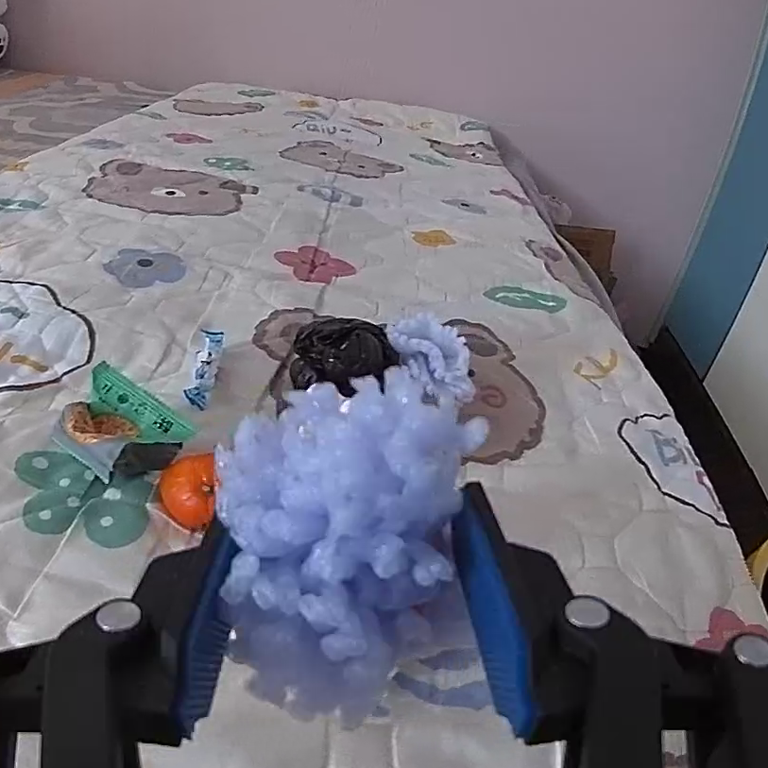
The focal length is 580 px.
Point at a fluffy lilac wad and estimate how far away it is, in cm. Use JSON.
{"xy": [336, 493], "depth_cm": 9.9}
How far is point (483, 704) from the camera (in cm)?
22.2
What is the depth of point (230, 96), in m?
1.432
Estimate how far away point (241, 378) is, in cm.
40.7
